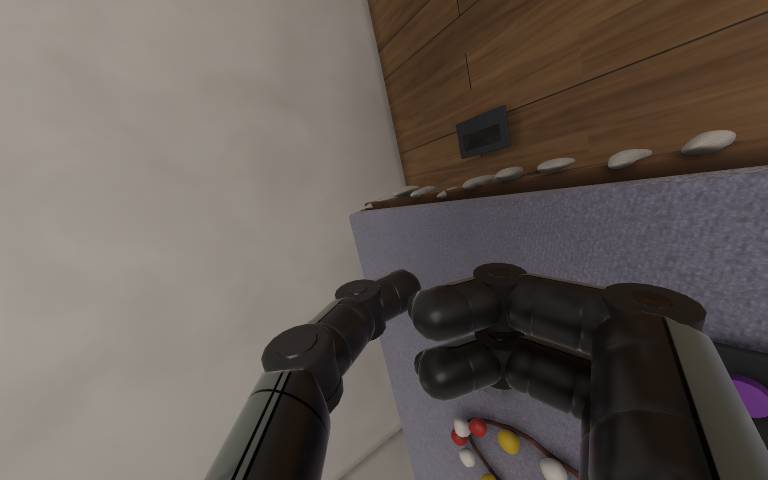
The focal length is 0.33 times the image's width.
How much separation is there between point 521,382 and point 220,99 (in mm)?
1328

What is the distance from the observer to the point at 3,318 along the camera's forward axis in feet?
2.608

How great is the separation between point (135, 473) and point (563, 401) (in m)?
1.497

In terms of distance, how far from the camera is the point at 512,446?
14.41 inches

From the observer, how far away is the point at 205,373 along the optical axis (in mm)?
1070

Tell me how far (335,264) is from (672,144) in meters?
1.216

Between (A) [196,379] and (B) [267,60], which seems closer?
(A) [196,379]

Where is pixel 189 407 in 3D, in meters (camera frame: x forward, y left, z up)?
(1.045, 0.738, -0.636)

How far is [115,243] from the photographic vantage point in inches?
36.14

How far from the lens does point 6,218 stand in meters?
0.792

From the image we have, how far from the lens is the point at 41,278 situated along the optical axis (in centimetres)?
83.2

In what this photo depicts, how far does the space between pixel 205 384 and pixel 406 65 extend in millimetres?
1622

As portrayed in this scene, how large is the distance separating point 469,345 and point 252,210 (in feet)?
3.956

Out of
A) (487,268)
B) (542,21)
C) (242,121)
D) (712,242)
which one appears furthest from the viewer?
(242,121)

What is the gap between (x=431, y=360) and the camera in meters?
0.088

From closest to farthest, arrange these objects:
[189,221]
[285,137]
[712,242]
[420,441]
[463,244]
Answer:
[712,242], [463,244], [420,441], [189,221], [285,137]

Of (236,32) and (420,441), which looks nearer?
(420,441)

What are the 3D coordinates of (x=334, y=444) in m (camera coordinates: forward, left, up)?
(1.380, 0.248, -1.025)

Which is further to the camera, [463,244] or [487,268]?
[463,244]

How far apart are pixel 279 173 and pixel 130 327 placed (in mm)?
763

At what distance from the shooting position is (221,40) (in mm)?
1061

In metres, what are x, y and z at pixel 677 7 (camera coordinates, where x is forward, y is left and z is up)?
(0.615, -0.655, 0.519)

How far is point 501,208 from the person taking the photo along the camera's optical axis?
0.308 meters
